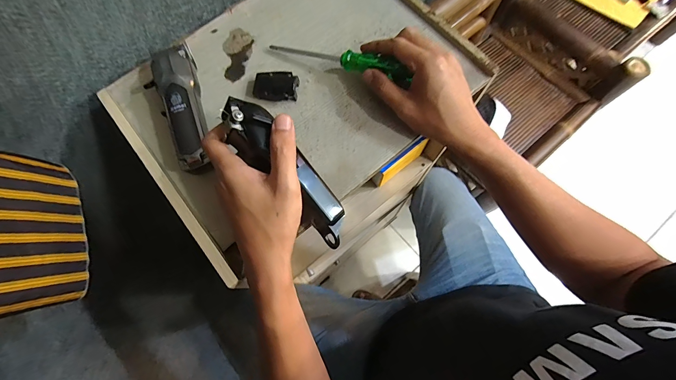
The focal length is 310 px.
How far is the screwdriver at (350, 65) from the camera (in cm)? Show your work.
Opposite edges: (270, 45), (409, 86)
True span across the line of sight: about 17.7 cm
Span in pixels = sqrt((409 - 270)^2 + (86 - 45)^2) = 145 px
Depth = focal length * true span / span in pixels = 310 * 17.7 / 145 = 37.8 cm
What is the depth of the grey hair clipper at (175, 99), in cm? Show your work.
Opposite edges: (165, 48), (189, 172)
True span across the line of sight: about 14.5 cm
Span in pixels = sqrt((189 - 165)^2 + (172 - 48)^2) = 126 px
Depth = focal length * true span / span in pixels = 310 * 14.5 / 126 = 35.7 cm
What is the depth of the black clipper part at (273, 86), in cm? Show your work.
Opposite edges: (253, 86), (298, 86)
True span across the line of sight: about 5.6 cm
Span in pixels = 298 - 253 = 45 px
Depth = focal length * true span / span in pixels = 310 * 5.6 / 45 = 38.6 cm
